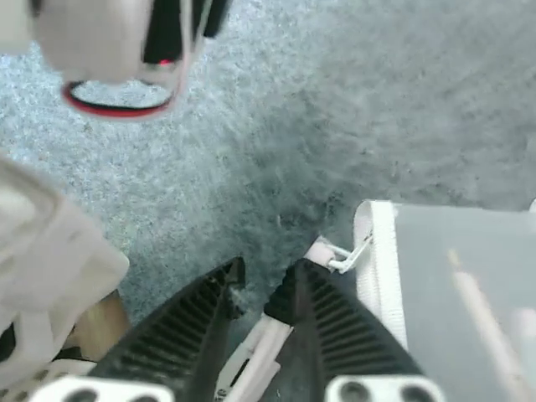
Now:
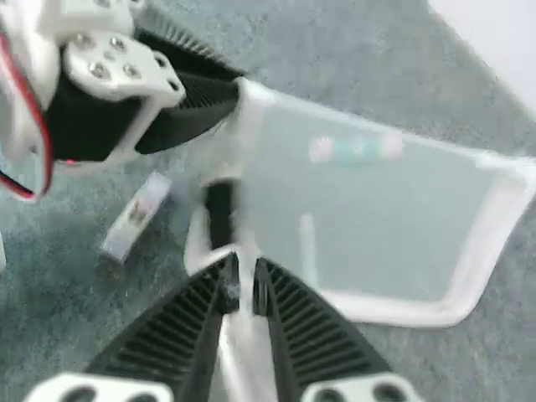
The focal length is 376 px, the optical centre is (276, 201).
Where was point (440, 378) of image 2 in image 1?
out of view
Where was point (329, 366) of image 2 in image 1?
on the gripper
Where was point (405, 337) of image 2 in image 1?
out of view
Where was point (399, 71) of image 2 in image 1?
out of view
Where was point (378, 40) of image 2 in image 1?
out of view
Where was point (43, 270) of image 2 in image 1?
hidden
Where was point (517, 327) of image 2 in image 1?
out of view
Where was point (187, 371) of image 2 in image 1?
on the gripper
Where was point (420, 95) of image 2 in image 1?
out of view
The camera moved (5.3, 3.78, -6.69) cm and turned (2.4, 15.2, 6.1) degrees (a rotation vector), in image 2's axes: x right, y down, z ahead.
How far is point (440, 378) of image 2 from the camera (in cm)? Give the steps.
In image 1: out of view, so can't triangulate
Estimated depth ≈ 26.7 cm
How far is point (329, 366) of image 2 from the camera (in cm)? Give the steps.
In image 1: it moves with the camera, so can't triangulate
Estimated depth ≈ 8.3 cm
